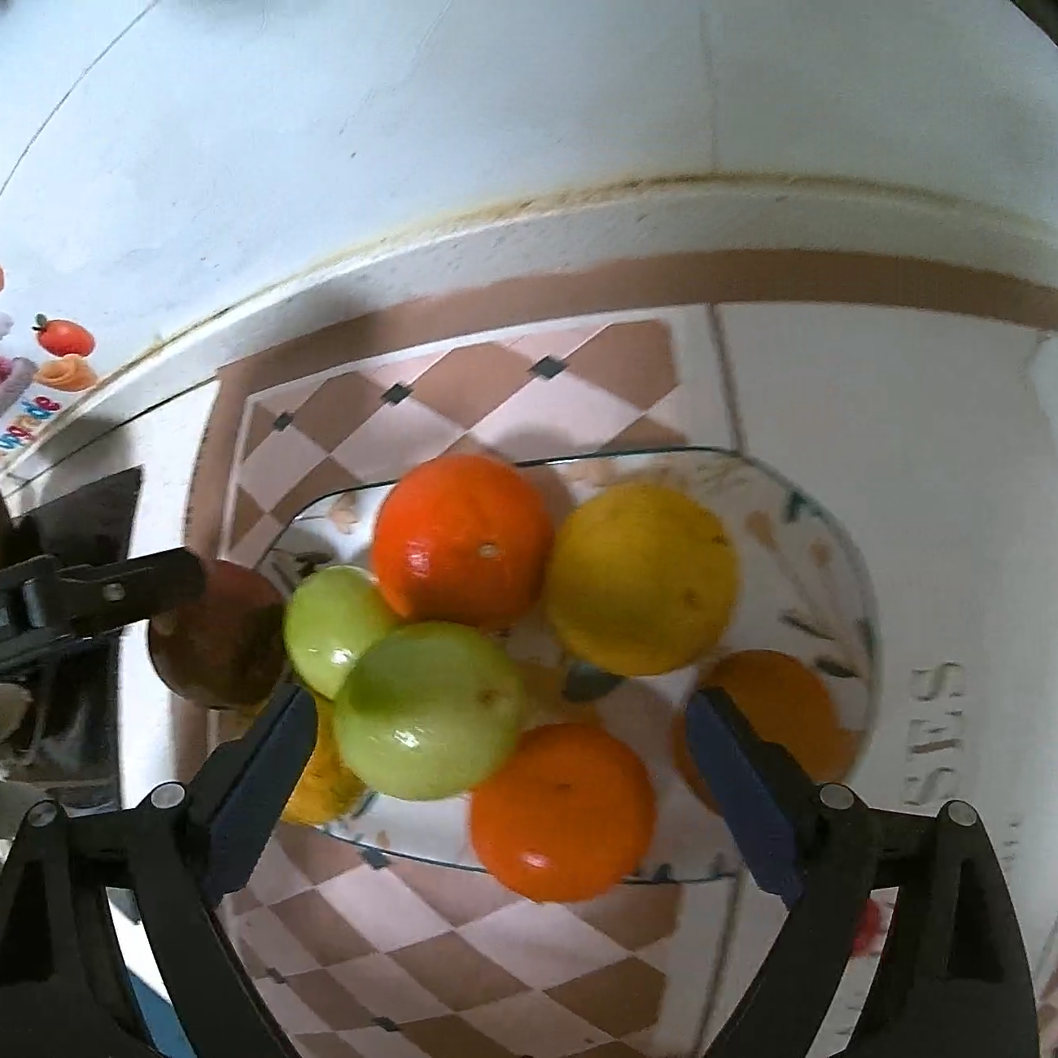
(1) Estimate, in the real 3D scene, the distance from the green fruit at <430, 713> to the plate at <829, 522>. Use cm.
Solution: About 14.3 centimetres.
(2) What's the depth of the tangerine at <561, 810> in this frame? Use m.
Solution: Around 0.130 metres.
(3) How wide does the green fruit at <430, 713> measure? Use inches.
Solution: It measures about 2.0 inches.
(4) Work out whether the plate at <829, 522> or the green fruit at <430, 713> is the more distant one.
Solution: The plate, I'd say.
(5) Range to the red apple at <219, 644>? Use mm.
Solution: 168 millimetres, roughly.
